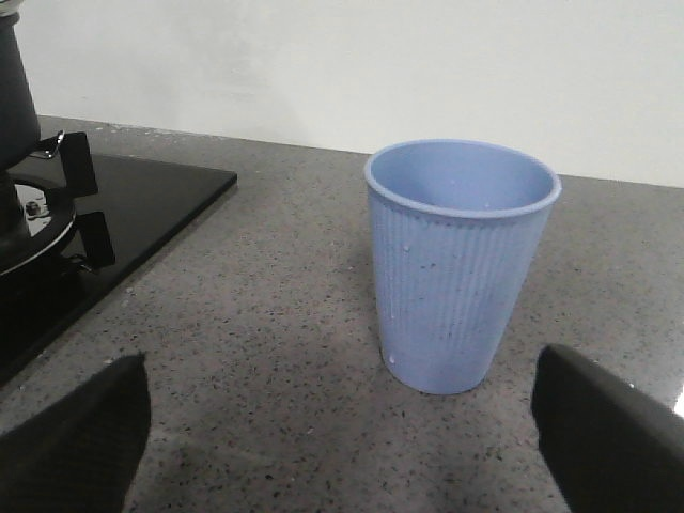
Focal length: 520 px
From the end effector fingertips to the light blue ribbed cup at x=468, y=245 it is 3.7 inches.
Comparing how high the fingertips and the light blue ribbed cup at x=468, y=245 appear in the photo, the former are lower.
